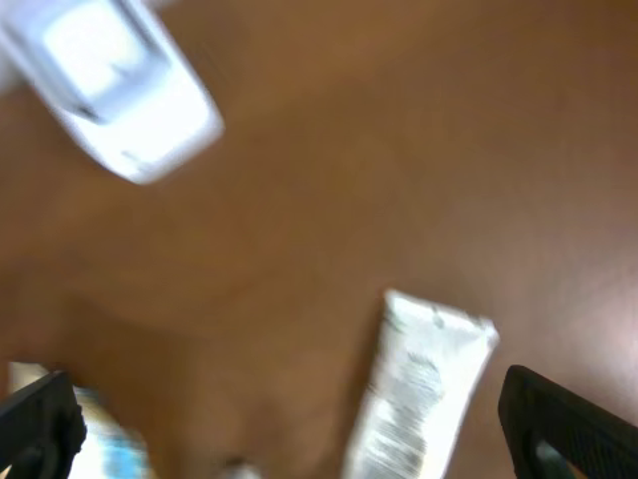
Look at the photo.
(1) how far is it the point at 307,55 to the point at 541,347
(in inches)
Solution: About 11.6 in
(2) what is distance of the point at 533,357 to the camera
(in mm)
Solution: About 335 mm
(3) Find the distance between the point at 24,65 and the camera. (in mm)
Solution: About 272 mm
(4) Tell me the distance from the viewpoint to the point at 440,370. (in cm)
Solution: About 30.4 cm
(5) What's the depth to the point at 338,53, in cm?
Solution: About 35.7 cm
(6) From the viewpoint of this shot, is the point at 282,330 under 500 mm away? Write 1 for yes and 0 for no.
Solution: 1
